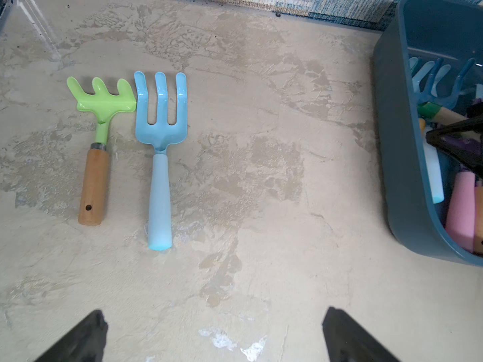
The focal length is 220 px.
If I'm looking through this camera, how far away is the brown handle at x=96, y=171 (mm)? Maybe 251 millimetres.
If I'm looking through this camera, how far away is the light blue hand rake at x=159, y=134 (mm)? Maybe 279 millimetres.
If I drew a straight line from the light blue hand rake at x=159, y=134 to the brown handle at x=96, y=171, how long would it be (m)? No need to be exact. roughly 0.08 metres
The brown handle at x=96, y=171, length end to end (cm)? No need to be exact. Best guess, 8 centimetres.
